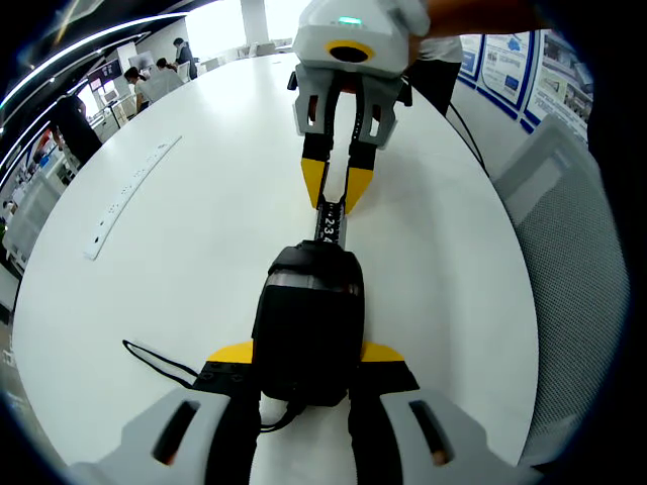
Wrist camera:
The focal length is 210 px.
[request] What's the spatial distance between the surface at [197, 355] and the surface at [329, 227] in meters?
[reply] ~0.154 m
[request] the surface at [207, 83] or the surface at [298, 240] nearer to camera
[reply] the surface at [298, 240]
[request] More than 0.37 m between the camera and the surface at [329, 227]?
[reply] no
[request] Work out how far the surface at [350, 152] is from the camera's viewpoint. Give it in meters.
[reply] ~0.161 m
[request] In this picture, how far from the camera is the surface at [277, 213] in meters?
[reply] ~0.206 m
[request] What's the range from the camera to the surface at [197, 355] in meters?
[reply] ~0.133 m
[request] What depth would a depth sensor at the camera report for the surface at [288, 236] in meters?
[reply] ~0.191 m
